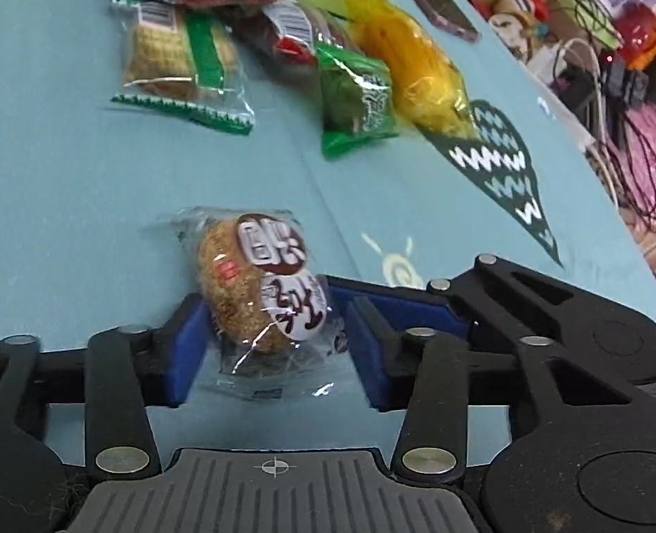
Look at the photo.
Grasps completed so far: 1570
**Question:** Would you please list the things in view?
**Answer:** Gripper, wrapped snacks, blue cloth, cables, assorted clutter

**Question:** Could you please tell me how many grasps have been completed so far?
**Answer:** 1570 grasps

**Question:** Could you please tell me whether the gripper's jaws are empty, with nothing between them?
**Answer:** No, there is a wrapped snack between the jaws.

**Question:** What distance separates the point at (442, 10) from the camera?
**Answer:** 18.4 in

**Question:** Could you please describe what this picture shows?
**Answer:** A black and blue gripper is positioned around a clear-wrapped snack on a light blue cloth, with other packaged items and some clutter farther back.

